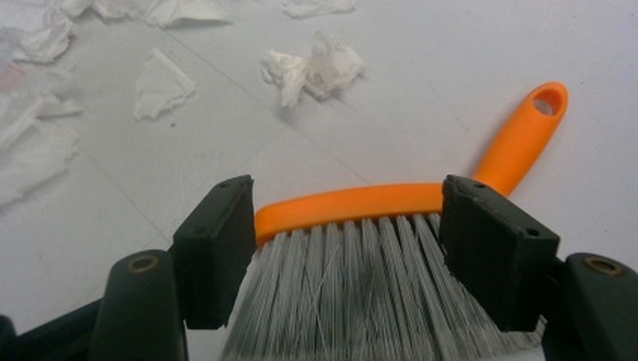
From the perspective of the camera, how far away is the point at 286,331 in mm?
127

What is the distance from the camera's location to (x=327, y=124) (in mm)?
194

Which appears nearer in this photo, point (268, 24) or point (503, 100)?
point (503, 100)

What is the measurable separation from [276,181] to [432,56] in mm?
143

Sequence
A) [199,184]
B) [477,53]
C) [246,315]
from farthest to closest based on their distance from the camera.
[477,53] → [199,184] → [246,315]

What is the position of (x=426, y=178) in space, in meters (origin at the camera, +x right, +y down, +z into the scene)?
(0.059, -0.001, 0.180)

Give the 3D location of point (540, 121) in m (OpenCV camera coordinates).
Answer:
(0.125, -0.033, 0.182)

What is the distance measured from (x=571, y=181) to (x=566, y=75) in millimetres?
86

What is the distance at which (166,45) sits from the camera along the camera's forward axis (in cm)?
22.1

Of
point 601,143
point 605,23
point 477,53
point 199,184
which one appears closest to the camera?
point 199,184

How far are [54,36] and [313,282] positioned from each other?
0.781 feet

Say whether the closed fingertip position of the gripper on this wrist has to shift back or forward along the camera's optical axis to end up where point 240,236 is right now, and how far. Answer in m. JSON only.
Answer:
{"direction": "back", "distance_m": 0.027}

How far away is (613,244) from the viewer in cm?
16.6

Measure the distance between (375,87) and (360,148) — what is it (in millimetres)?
48

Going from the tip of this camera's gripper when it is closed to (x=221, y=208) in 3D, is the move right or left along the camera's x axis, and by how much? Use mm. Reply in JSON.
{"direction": "left", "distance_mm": 32}

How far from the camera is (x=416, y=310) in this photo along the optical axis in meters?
0.133

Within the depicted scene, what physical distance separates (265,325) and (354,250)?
0.047 m

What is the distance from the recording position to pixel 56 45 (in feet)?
0.699

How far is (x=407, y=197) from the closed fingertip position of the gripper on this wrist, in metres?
0.051

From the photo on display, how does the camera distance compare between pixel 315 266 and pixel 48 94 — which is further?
pixel 48 94

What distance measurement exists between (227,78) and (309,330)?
15.7 centimetres

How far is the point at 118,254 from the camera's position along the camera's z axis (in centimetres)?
15.4

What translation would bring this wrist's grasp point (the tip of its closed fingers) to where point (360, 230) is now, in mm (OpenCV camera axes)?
(10, 17, 36)

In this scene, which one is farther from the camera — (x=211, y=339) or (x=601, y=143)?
(x=601, y=143)

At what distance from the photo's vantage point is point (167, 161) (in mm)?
178

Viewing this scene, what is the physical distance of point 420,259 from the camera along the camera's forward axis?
0.140 meters

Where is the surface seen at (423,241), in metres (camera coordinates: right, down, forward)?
(0.047, 0.027, 0.145)
